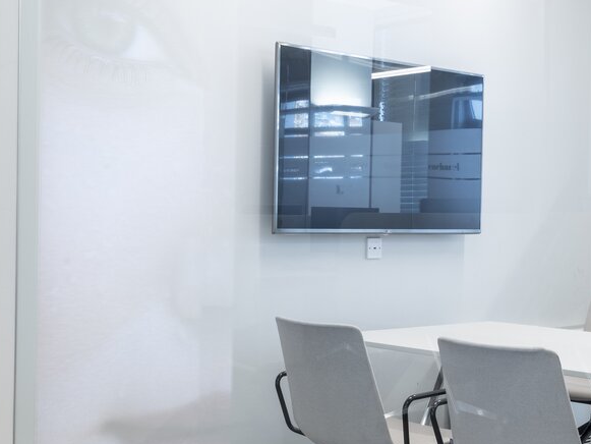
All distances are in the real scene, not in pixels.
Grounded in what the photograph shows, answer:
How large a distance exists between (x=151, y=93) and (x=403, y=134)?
3.05ft

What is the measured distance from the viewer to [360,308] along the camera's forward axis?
10.6ft

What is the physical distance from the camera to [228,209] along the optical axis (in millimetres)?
3302

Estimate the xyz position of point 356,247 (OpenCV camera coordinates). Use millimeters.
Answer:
(189, 82, 3132)

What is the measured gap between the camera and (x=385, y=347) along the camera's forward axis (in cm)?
324

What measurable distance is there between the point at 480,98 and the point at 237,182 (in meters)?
0.98

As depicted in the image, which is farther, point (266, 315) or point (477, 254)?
point (266, 315)

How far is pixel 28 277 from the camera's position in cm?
313

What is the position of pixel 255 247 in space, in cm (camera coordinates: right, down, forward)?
(-13, 9, 330)

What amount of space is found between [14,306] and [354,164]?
3.76 feet

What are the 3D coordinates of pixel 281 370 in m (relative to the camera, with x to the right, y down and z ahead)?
(-0.05, 0.52, 3.47)

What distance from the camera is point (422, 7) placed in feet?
9.20

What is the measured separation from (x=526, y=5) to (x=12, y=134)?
1.60 metres

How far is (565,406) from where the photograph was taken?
8.98 ft

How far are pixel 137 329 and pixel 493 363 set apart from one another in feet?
4.01

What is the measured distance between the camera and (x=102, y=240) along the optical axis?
10.9 feet

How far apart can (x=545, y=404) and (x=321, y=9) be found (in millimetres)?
1342

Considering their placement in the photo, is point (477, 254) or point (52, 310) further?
point (52, 310)

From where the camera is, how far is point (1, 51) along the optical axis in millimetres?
3042

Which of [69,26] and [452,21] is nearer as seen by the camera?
[452,21]

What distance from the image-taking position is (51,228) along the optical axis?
3.28m
